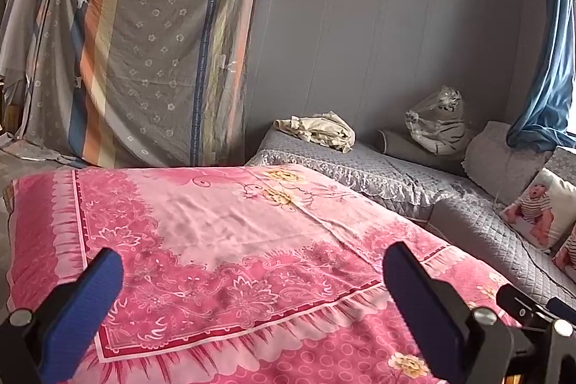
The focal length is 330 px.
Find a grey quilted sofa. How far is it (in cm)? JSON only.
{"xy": [491, 222], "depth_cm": 116.6}
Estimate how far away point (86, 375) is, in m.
0.205
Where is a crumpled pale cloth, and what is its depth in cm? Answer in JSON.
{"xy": [321, 129], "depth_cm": 194.5}
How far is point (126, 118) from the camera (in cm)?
200.5
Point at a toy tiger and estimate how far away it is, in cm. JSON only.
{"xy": [443, 121], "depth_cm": 208.0}
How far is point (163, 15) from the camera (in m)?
1.836
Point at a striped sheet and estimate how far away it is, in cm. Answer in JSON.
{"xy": [157, 47], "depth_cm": 188.9}
